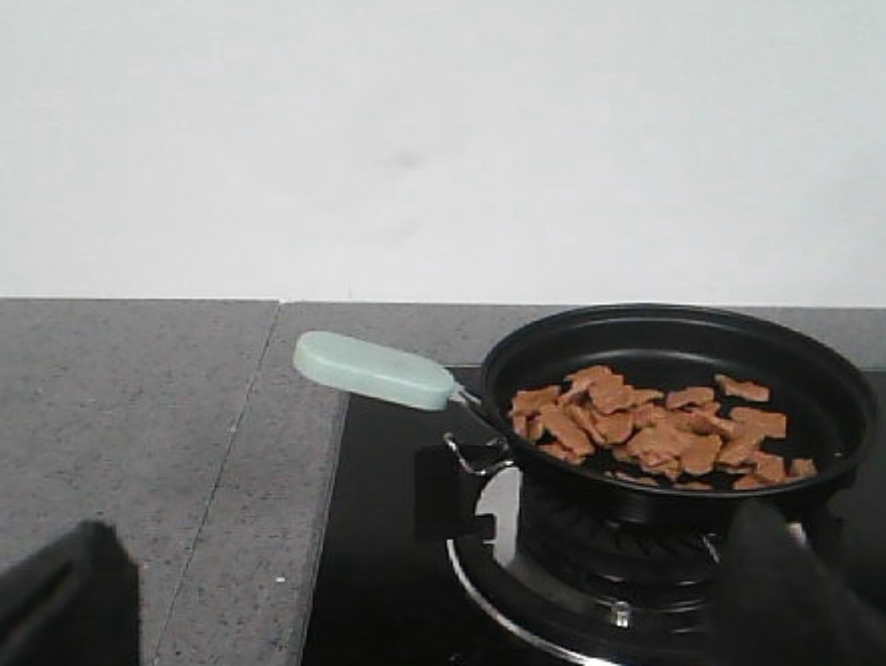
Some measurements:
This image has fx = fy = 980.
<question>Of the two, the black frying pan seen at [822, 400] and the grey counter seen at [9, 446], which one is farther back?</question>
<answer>grey counter</answer>
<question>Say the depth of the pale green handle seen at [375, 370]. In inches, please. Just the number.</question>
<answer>15.1</answer>
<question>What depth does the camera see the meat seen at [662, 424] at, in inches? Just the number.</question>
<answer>16.6</answer>
